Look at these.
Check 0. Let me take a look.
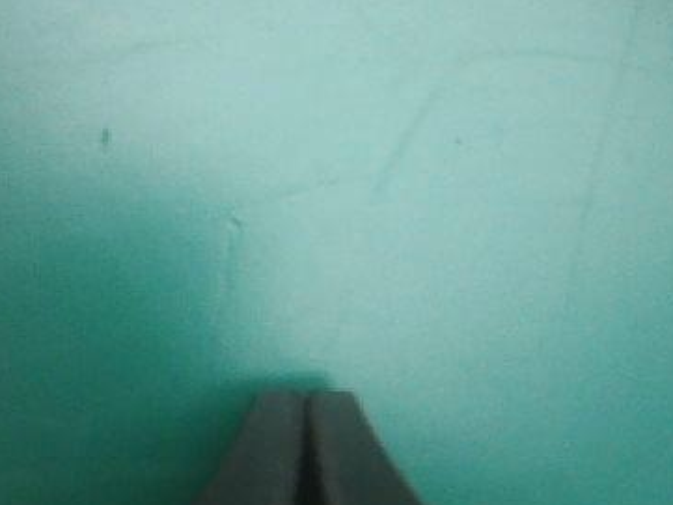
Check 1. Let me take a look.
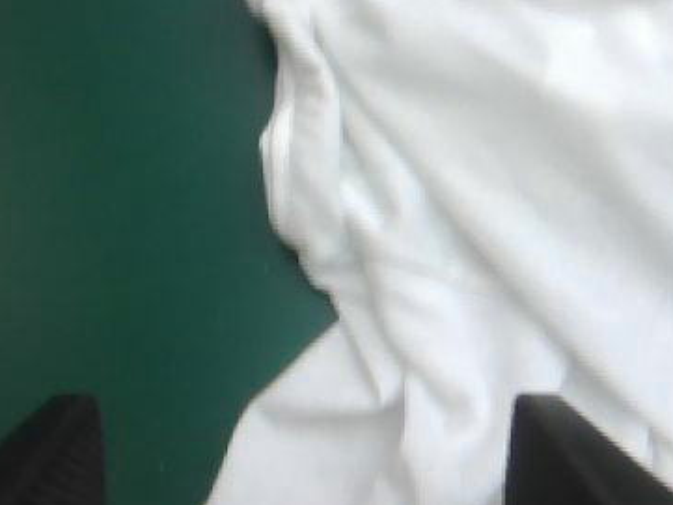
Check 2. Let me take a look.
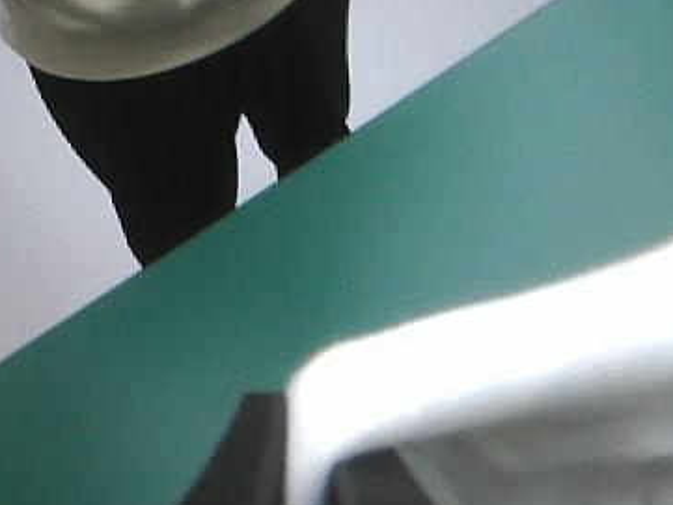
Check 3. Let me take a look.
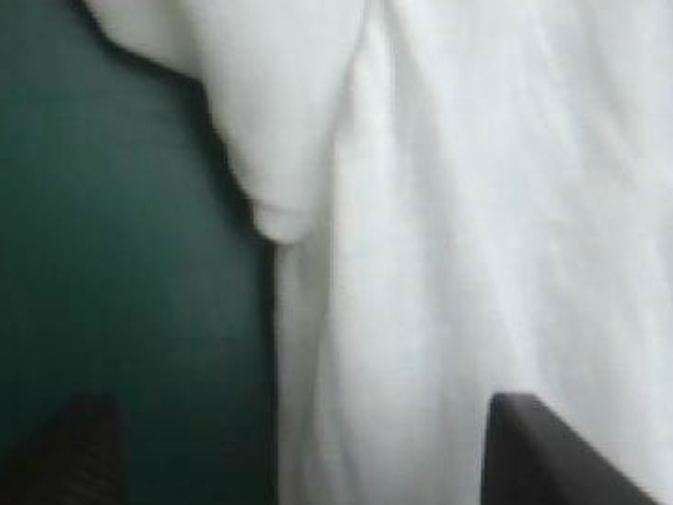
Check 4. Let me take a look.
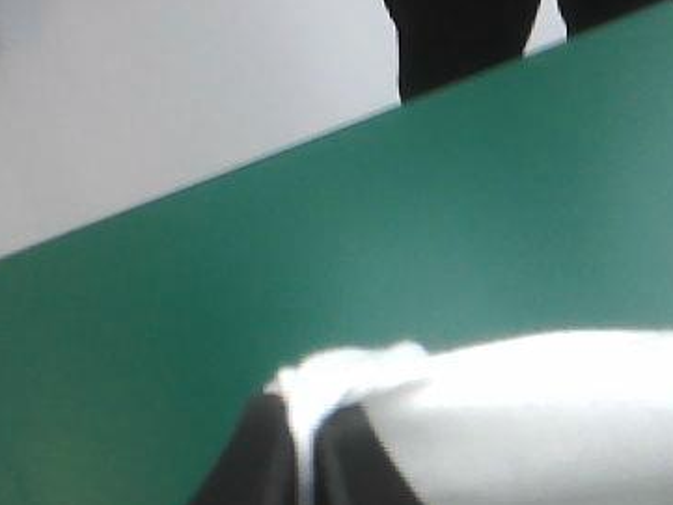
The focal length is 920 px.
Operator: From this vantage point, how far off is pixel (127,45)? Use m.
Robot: 2.090 metres
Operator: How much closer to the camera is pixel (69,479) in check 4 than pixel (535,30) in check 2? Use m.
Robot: 0.244 metres
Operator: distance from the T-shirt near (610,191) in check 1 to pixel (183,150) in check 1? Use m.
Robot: 0.155 metres
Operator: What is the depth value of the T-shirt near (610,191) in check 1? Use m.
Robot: 0.323 metres
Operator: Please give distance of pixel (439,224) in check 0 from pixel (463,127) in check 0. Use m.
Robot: 0.013 metres
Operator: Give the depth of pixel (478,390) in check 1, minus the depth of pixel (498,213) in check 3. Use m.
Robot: 0.157 metres
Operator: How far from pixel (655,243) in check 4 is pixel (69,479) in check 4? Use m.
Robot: 0.380 metres
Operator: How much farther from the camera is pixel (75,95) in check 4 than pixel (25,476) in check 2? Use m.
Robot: 1.427 metres
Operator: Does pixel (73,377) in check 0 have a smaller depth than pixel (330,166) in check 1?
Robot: yes
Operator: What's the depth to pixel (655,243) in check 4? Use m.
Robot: 0.562 metres
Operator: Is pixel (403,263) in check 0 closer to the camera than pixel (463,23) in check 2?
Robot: yes
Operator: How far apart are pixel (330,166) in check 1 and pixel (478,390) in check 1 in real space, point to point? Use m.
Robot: 0.093 metres
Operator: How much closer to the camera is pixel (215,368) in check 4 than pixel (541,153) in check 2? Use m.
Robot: 0.130 metres
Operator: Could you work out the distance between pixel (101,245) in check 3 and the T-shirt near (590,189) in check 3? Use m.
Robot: 0.075 metres
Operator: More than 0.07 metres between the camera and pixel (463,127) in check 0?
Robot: yes
